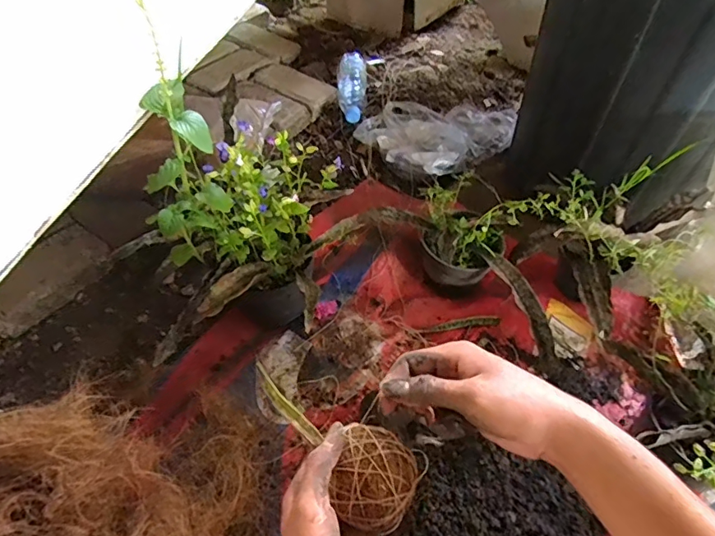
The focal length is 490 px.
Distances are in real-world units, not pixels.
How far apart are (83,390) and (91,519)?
0.491 ft

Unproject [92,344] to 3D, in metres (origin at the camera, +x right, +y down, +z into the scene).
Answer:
(-0.440, 0.126, 0.819)

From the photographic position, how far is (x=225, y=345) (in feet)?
2.568

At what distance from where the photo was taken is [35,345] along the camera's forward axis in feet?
2.565

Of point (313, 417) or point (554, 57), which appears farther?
point (554, 57)

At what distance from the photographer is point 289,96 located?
3.811ft

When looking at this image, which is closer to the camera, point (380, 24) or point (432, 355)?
point (432, 355)

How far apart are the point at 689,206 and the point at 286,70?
0.929 metres

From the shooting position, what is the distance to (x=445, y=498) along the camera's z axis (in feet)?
1.923

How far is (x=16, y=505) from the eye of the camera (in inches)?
20.57

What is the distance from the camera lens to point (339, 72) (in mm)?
1221

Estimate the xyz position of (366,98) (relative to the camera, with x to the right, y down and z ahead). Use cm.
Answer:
(2.1, -41.0, 119.1)

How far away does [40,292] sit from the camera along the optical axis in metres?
0.788

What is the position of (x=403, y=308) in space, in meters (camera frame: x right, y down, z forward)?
(0.076, 0.068, 0.823)

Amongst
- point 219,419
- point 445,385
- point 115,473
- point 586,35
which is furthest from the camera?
point 586,35

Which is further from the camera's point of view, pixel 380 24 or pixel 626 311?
pixel 380 24

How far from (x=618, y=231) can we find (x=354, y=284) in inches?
16.60

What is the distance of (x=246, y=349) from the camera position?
765 mm

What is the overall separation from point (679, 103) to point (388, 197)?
490 mm

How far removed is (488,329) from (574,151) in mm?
351

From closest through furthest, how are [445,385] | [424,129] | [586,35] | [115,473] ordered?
[445,385]
[115,473]
[586,35]
[424,129]

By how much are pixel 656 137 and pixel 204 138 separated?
660mm

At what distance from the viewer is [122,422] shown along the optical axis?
604mm
